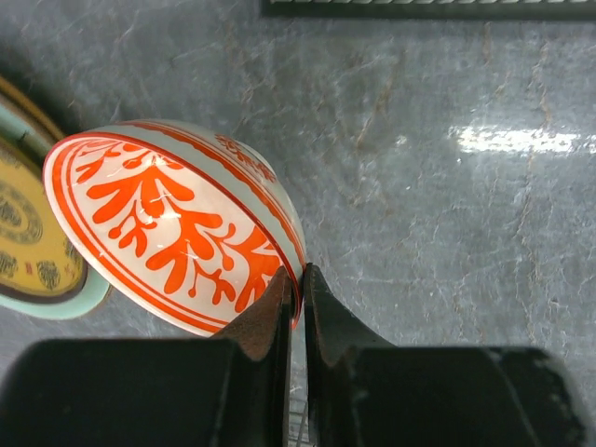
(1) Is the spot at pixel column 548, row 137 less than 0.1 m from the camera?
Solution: No
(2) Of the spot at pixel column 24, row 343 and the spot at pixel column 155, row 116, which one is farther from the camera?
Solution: The spot at pixel column 24, row 343
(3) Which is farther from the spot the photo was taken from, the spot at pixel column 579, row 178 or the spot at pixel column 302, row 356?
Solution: The spot at pixel column 579, row 178
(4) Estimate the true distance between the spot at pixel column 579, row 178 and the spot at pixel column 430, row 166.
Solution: 0.073 m
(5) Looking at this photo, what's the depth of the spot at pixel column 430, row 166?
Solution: 0.197 m
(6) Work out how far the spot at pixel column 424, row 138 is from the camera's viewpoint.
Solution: 0.189 m
